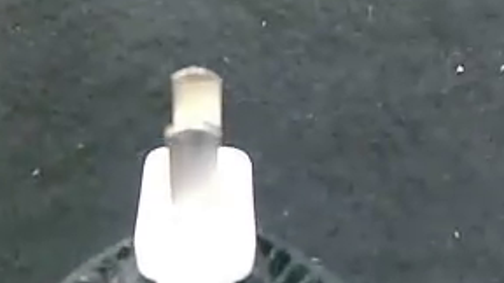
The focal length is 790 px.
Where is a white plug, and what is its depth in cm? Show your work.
Position in the image: (195, 227)
Edges: (135, 237), (254, 237)
Size in the image = 254 - 135 = 119 px
Physical size ≈ 1.8 cm
Depth = focal length * physical size / size in the image = 790 * 1.8 / 119 = 11.9 cm
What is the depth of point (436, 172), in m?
0.20
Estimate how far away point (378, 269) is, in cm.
19.4
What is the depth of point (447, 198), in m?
0.20
